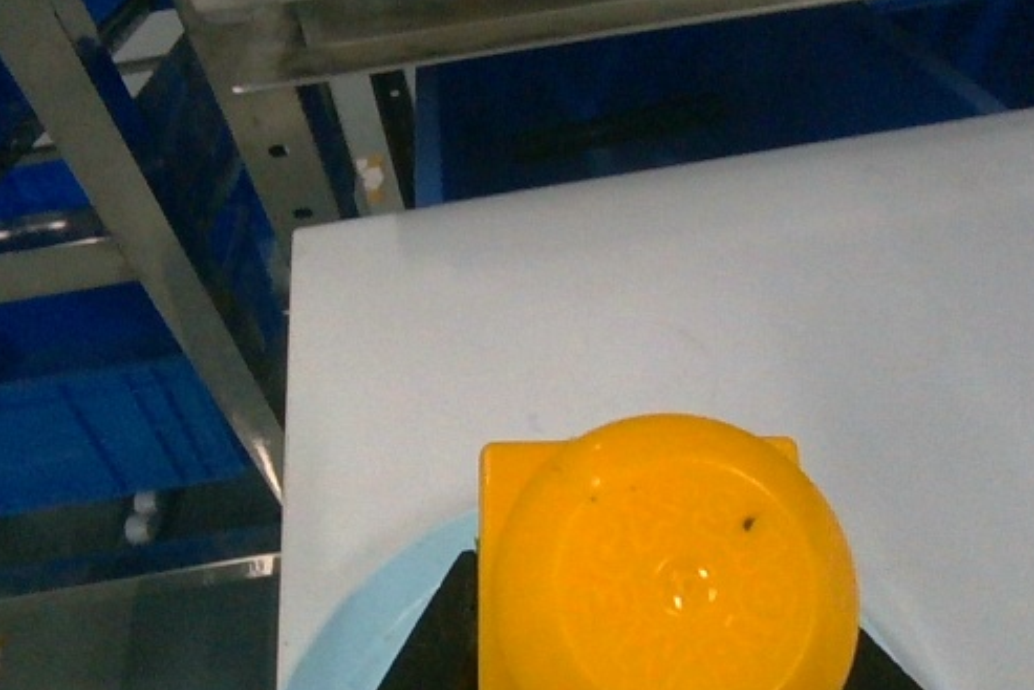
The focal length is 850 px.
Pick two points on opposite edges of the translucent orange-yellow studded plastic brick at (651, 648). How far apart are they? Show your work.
True size: about 3.1 cm
Edges: (479, 648), (856, 648)
Size in pixels = 856 - 479 = 377 px
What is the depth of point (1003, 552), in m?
0.27
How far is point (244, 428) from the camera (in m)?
0.66
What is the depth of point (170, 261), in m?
0.52
